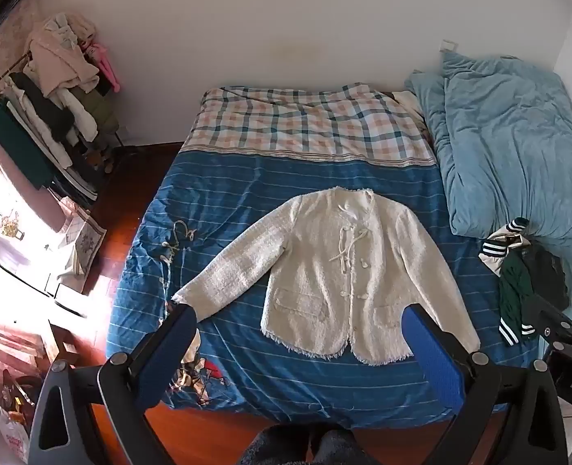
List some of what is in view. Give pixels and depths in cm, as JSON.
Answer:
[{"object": "blue striped bedspread", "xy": [222, 183], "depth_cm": 110.0}, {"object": "cream tweed button-front jacket", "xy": [349, 277], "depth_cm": 84.6}]

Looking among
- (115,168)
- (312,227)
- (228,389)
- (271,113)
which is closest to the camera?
(228,389)

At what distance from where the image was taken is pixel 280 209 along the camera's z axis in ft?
3.245

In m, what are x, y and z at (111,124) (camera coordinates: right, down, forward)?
(-1.254, -0.760, 1.337)

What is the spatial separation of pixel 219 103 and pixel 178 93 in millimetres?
414

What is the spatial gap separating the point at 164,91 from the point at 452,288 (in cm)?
208.3

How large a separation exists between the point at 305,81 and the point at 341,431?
1808 millimetres

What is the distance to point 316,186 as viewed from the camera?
3.465 ft

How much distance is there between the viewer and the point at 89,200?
1.389 m

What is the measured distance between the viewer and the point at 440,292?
0.766 m

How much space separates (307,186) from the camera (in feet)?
3.471

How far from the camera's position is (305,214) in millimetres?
965

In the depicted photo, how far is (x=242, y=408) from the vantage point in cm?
64.9

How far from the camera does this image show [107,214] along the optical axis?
5.721 feet

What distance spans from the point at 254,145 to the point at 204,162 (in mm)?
267

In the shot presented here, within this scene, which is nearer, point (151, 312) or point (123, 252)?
point (151, 312)

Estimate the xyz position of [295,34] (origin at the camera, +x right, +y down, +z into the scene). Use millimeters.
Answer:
(39, -1122, 1089)

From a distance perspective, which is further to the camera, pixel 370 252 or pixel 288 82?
pixel 288 82
